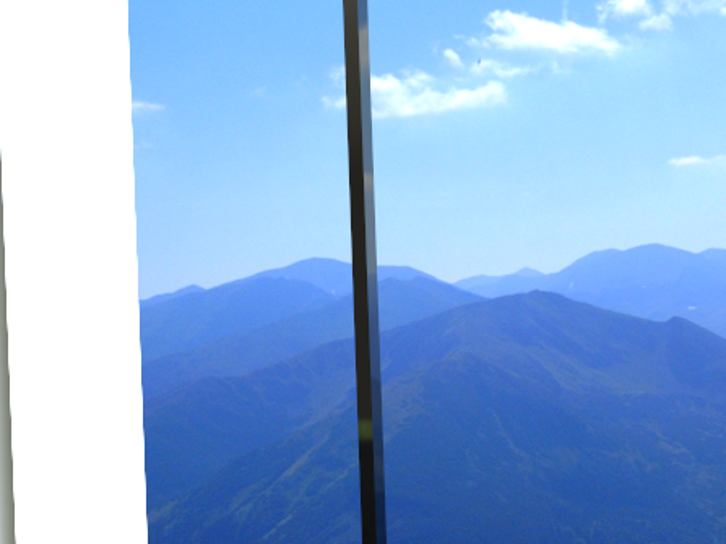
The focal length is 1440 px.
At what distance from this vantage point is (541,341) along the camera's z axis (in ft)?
33.1

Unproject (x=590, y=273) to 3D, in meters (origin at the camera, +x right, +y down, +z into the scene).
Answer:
(1.52, 0.02, 10.07)

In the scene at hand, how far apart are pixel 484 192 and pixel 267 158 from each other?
1539 millimetres

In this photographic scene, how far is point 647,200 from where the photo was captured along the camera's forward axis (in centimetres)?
1001

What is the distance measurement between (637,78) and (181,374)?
3.67 meters

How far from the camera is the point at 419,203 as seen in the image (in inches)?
406

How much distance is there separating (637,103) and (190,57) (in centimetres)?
307

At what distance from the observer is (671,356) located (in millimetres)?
9902

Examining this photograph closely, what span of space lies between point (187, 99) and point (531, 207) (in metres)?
2.51

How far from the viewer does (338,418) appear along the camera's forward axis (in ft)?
33.5

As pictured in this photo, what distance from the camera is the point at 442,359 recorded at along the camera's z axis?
10201 millimetres

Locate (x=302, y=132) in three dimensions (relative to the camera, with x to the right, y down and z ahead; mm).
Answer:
(-434, -985, 10374)

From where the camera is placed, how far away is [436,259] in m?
10.3

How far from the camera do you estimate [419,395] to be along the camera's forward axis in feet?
33.5

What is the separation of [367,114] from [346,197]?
6.16 m

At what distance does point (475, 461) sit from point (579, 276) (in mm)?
1447

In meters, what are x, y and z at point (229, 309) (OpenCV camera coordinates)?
(-0.94, 0.26, 10.21)

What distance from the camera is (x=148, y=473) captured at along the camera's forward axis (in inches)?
391
